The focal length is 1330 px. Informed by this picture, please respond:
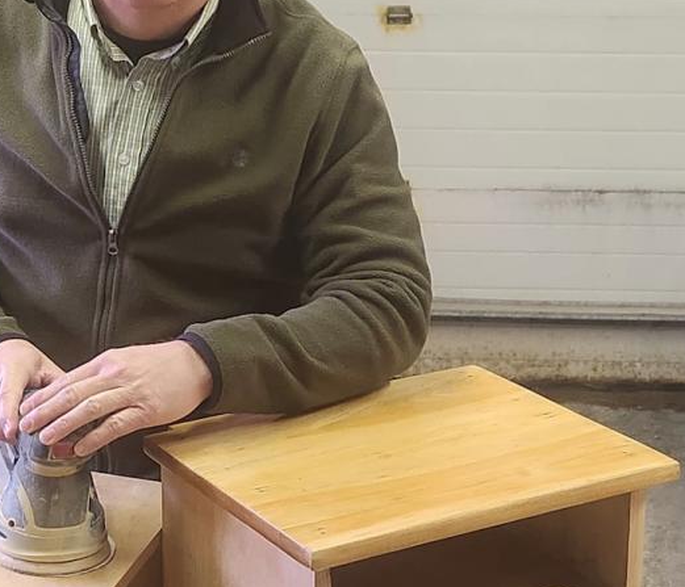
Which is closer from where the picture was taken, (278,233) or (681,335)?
(278,233)

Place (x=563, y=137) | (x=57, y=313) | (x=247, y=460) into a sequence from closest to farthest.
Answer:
(x=247, y=460) → (x=57, y=313) → (x=563, y=137)

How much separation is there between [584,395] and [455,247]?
0.66 m

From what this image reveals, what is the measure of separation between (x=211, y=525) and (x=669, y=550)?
211 centimetres

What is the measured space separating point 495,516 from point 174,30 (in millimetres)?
790

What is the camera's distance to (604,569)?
5.15 ft

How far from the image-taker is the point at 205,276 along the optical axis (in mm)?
1793

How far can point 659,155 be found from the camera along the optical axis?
4138 mm

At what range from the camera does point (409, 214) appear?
179cm

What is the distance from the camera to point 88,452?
1.50m

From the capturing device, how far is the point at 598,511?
61.8 inches

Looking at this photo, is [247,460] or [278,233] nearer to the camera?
[247,460]

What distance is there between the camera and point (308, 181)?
1.78m

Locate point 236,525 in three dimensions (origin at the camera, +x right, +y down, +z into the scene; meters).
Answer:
(-0.11, 0.25, 1.43)

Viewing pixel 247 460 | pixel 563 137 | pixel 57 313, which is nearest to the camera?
pixel 247 460

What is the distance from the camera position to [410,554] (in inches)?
66.6

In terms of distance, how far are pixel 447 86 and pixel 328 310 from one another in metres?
2.57

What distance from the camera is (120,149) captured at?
5.72 ft

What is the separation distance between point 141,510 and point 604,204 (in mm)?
2748

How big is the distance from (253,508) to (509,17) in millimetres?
2943

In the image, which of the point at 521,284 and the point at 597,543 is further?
the point at 521,284

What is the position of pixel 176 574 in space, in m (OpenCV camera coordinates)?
(-0.19, 0.33, 1.57)

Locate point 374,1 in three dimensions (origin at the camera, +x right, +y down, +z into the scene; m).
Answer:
(0.10, -0.89, 4.03)
